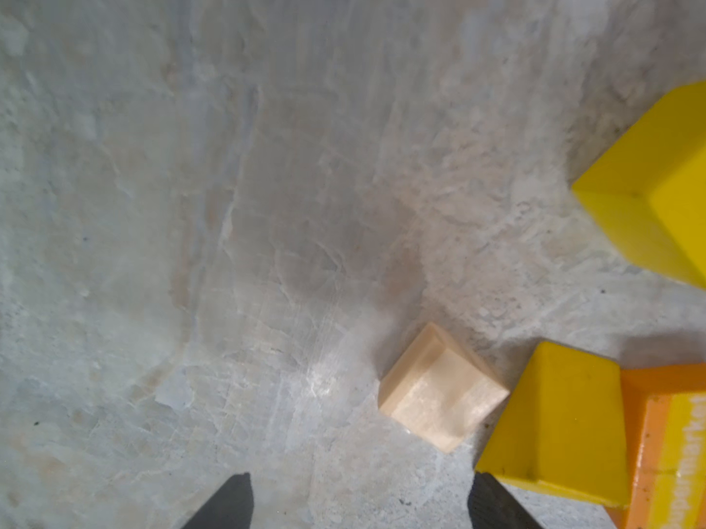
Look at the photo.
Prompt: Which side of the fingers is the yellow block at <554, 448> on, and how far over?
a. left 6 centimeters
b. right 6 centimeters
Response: b

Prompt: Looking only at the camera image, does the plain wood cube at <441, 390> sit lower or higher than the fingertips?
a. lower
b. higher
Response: b

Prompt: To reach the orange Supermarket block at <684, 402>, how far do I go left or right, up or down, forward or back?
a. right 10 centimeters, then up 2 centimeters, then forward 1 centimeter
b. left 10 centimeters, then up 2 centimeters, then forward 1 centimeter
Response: a

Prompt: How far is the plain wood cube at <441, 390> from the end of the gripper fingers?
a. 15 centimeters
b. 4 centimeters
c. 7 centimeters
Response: b

